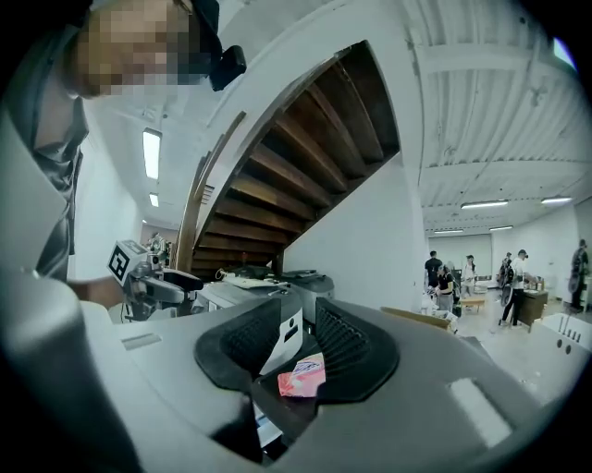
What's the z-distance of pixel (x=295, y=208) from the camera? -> 1.50 metres
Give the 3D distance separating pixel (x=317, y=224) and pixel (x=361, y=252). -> 0.66 metres
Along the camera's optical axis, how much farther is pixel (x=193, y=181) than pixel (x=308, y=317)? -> 0.19 metres
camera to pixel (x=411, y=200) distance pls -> 1.22 metres
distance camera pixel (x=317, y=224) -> 1.81 metres
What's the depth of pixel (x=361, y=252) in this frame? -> 1.45 metres
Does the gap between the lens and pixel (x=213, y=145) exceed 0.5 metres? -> yes
